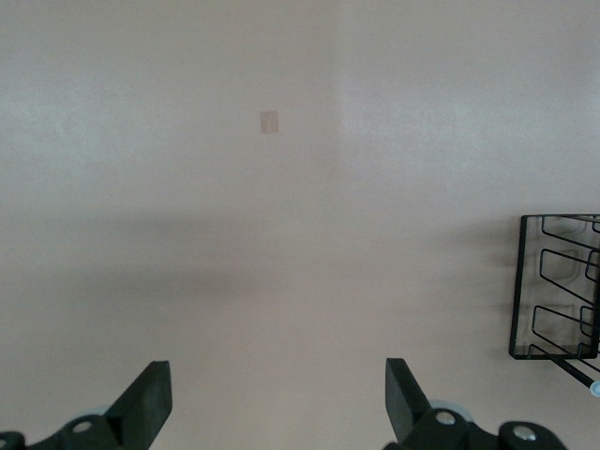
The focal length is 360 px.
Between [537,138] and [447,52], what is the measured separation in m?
0.178

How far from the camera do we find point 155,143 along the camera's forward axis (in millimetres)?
512

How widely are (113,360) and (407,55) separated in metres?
0.627

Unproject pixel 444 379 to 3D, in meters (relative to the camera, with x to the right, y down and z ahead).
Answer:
(0.224, 0.237, 0.570)

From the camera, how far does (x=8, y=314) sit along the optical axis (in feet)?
1.805

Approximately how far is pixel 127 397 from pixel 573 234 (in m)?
0.622

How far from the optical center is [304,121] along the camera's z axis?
1.670ft

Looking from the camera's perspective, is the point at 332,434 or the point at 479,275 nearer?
the point at 479,275

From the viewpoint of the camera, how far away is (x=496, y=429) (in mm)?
583

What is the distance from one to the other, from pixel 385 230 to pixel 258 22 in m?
0.338

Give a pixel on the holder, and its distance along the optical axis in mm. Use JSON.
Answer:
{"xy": [557, 285], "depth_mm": 546}

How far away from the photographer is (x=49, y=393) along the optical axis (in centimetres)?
57.0

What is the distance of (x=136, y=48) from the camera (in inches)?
19.39

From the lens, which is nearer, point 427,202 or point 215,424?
point 427,202

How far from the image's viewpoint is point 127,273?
541mm

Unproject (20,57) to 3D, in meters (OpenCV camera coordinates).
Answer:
(-0.386, -0.234, 0.494)

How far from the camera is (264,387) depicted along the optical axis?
22.49 inches
